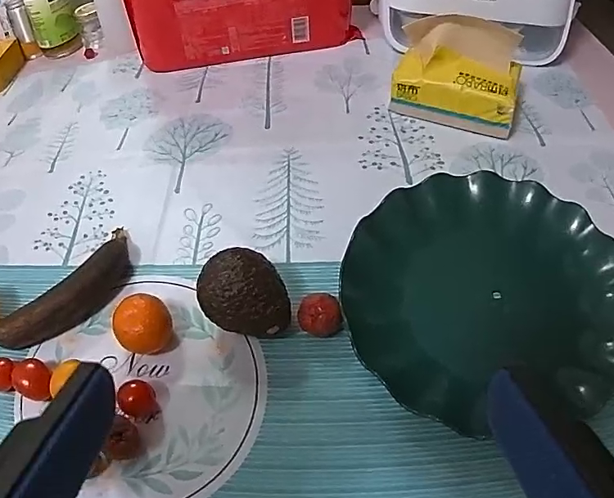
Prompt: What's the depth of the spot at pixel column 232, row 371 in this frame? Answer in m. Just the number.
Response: 0.35

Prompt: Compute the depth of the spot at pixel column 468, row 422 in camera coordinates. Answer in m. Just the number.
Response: 0.29

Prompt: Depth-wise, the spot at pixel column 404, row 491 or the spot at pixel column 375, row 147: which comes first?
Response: spot at pixel column 404, row 491

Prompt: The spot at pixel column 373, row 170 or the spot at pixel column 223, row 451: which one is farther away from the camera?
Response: spot at pixel column 373, row 170

